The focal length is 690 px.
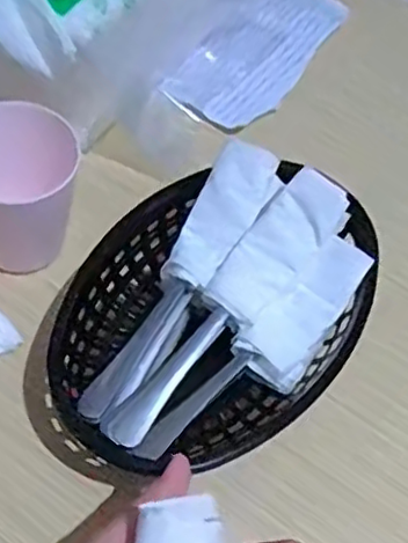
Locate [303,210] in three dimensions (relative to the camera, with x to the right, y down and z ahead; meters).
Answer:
(0.056, -0.033, 0.423)

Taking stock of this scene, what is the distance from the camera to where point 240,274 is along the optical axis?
1.375 ft

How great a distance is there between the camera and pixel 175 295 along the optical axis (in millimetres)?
410

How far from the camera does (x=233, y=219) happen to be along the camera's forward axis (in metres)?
0.434

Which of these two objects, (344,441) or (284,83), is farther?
(284,83)

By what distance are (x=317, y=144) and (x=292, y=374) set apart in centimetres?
22.7

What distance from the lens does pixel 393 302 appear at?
0.541m

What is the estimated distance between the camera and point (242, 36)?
1.940 ft

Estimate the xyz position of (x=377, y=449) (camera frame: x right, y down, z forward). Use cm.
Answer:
(11.2, 11.7, 45.3)

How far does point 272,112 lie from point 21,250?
8.92 inches

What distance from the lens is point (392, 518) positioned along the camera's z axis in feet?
1.389

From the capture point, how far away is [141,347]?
399 millimetres

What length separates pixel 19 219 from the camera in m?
0.431

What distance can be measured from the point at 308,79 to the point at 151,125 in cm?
12.9

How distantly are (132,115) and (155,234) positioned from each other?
0.126 metres

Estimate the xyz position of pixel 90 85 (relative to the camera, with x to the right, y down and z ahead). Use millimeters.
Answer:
(-74, -117, 460)

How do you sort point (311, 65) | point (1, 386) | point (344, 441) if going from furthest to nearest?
point (311, 65) → point (344, 441) → point (1, 386)

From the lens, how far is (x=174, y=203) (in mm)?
438

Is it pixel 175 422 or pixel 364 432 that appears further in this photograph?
pixel 364 432

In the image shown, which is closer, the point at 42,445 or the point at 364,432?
the point at 42,445

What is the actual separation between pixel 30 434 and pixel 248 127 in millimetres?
284

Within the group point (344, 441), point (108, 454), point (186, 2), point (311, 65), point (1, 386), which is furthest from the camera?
point (311, 65)

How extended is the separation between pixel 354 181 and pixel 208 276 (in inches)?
8.05
